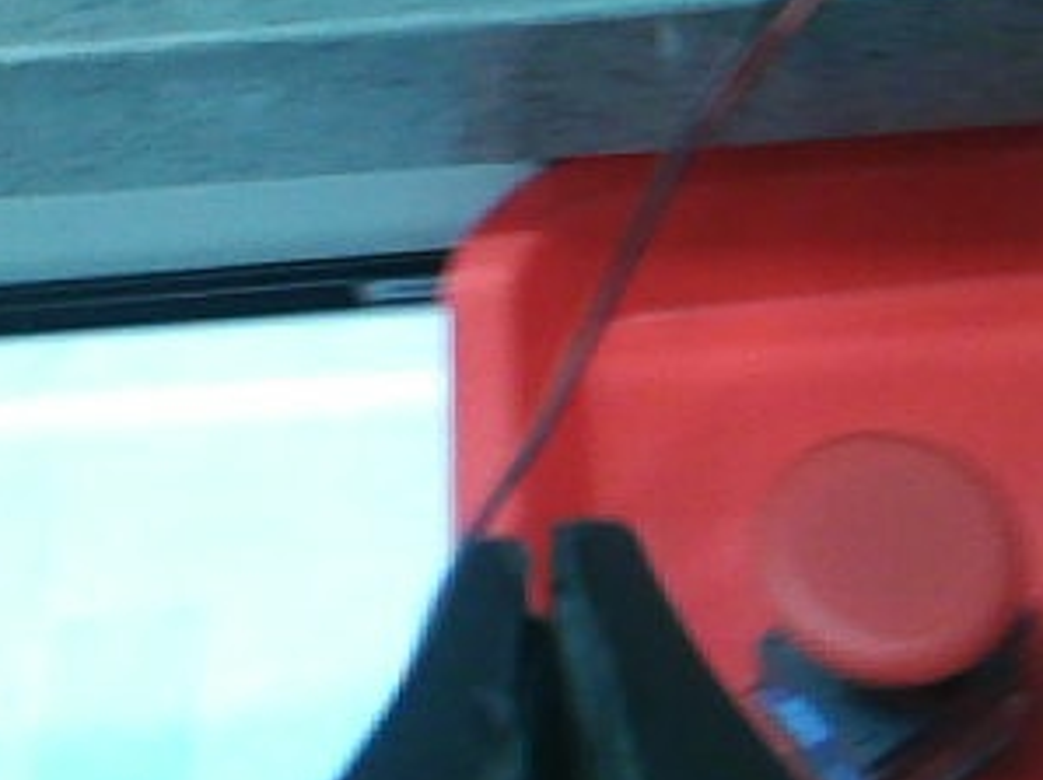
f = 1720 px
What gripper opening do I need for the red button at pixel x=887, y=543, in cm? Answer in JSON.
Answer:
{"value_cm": 3.6}
